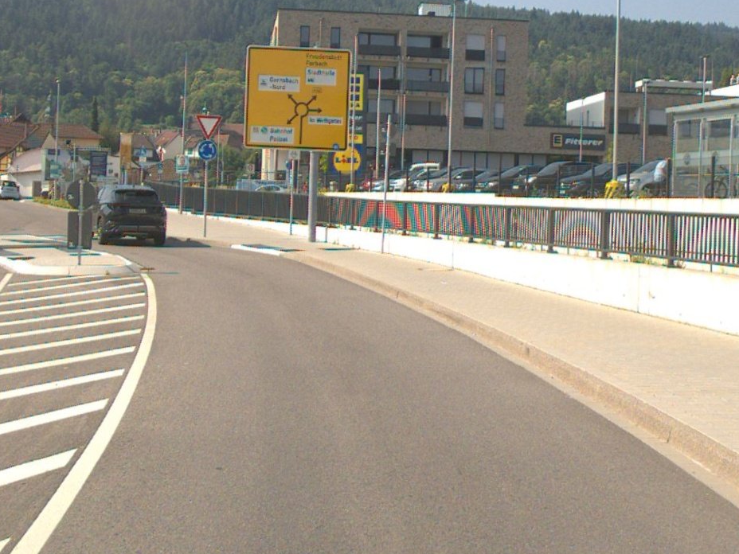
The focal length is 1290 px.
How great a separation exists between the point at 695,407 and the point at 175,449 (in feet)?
12.7

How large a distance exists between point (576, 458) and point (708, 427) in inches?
45.8

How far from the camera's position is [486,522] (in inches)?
253

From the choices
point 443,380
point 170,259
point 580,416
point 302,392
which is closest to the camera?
point 580,416

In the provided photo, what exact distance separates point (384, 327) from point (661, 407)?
7.36 meters

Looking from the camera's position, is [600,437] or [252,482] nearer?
[252,482]

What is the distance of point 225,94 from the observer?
39.8 meters

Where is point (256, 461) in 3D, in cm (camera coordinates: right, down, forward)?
(-68, 106, 778)

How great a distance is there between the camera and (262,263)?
28.9 meters

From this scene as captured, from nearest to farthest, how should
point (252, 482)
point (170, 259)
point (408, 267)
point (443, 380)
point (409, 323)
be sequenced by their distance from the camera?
1. point (252, 482)
2. point (443, 380)
3. point (409, 323)
4. point (408, 267)
5. point (170, 259)

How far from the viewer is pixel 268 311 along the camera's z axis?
60.4 ft

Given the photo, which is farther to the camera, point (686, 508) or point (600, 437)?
point (600, 437)

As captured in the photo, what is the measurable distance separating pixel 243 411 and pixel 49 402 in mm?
1546

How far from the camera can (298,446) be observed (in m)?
8.40

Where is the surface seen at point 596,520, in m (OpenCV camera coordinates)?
(1.14, 1.17, 6.54)

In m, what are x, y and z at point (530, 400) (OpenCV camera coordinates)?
(1.31, 0.96, 10.55)

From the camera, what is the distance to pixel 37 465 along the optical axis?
7.66 metres

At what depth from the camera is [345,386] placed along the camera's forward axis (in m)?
11.2

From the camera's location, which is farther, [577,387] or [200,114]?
[200,114]

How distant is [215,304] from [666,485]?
1289 cm

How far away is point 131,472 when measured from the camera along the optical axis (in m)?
7.45

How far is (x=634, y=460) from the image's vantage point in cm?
804

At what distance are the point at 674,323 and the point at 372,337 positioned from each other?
152 inches
